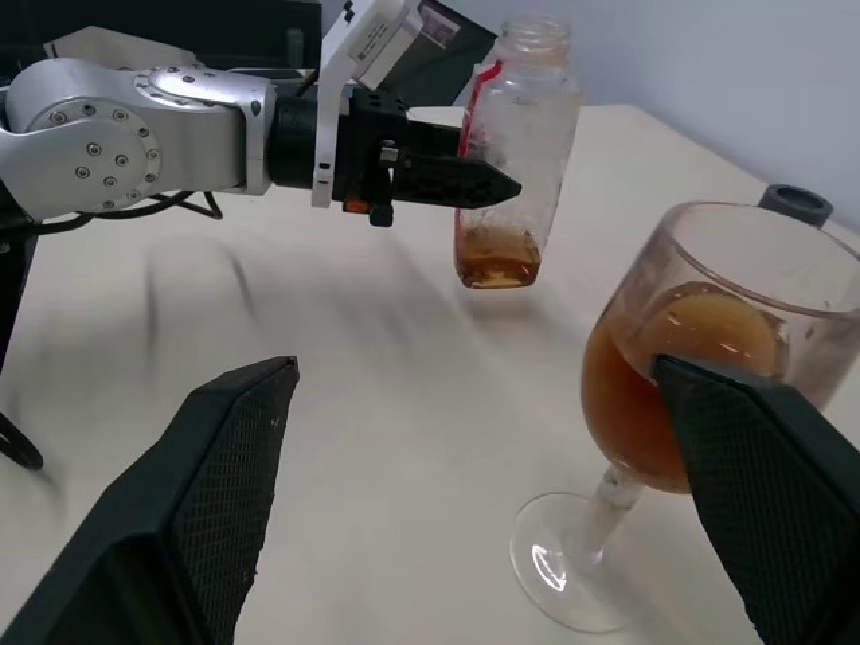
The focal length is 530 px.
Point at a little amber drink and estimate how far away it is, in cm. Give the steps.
Location: (496, 260)
Edge pixels: (456, 258), (540, 258)
Span in pixels = 540 - 456 = 84 px
Physical span ≈ 6.2 cm
Depth = focal length × physical span / span in pixels = 530 × 6.2 / 84 = 39.1 cm
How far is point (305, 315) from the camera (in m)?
0.359
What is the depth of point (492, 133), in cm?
31.5
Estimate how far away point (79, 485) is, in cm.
24.7
